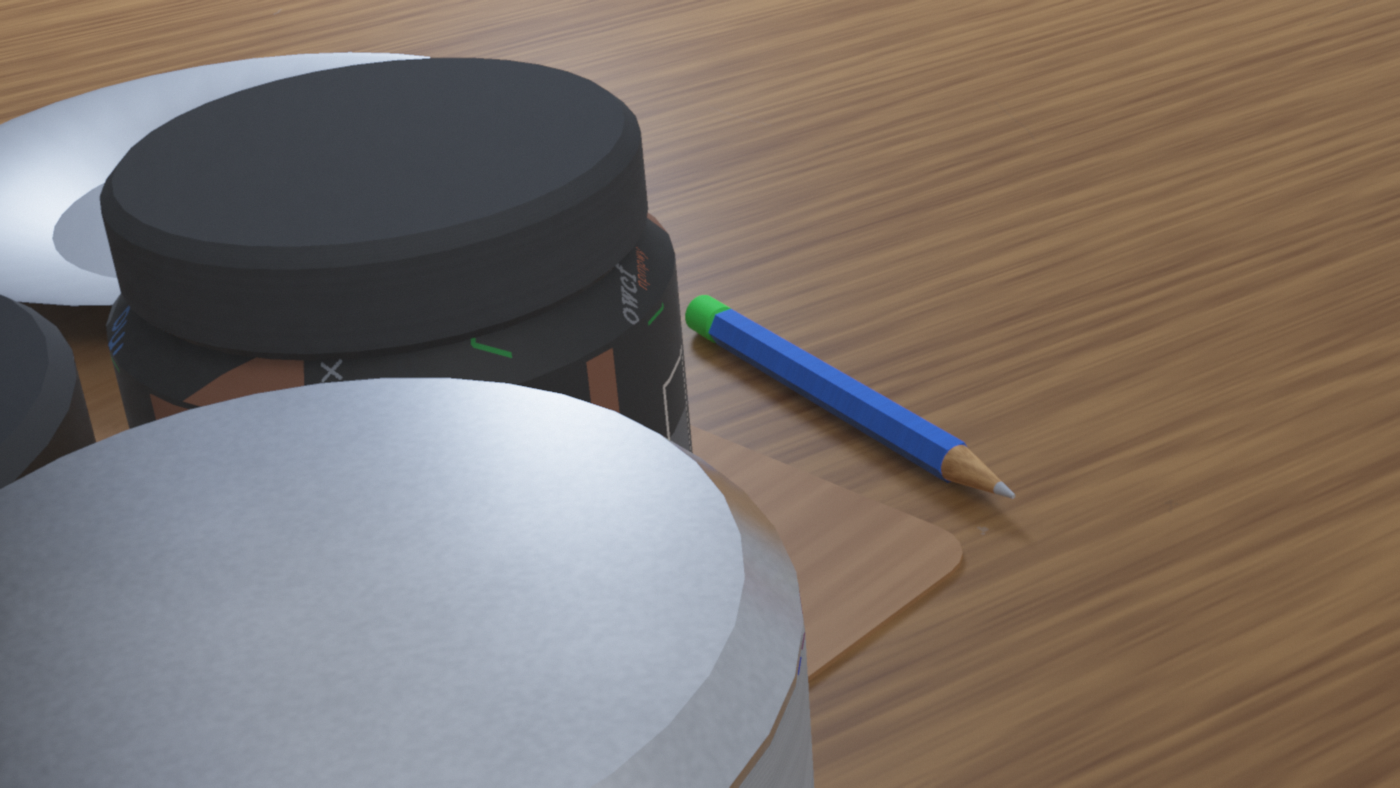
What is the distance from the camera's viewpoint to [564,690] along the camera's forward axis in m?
0.125

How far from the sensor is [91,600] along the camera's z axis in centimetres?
13.9

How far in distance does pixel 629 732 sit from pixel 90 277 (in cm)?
35.6

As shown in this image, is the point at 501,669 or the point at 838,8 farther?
the point at 838,8

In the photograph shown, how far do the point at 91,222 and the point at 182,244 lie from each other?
0.279m

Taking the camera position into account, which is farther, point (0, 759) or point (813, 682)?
point (813, 682)

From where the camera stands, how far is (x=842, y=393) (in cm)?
37.1

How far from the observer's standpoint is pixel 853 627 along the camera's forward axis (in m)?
0.313

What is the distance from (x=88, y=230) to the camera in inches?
18.90

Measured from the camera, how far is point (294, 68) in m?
0.550

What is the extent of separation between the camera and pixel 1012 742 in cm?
28.6

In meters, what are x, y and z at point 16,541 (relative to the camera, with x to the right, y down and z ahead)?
(-0.053, 0.012, 0.147)

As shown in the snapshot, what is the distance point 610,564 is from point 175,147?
0.449 ft

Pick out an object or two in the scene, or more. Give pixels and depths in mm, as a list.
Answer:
- pencil (843, 396): 371 mm

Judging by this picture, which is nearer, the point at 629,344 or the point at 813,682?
the point at 629,344

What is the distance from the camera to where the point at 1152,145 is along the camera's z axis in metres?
0.491

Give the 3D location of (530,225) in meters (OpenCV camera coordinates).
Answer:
(-0.020, -0.020, 0.224)

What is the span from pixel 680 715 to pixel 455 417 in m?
0.046
